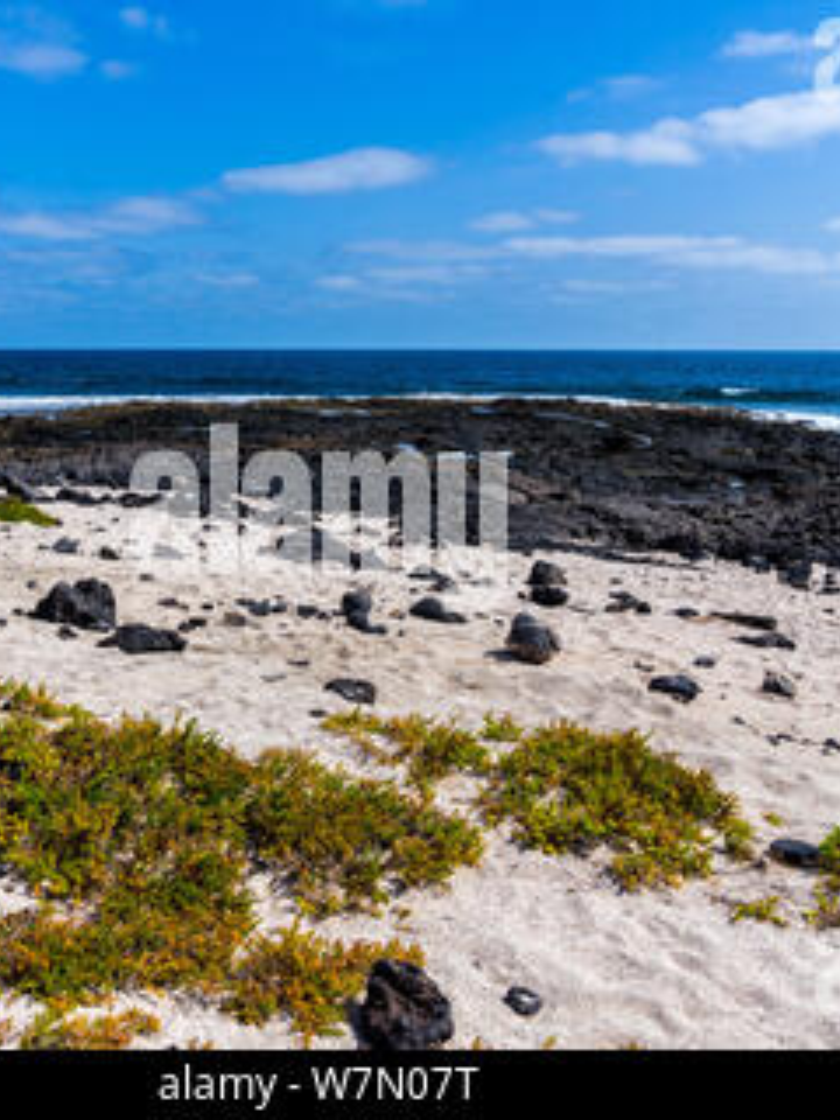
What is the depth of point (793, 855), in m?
5.518
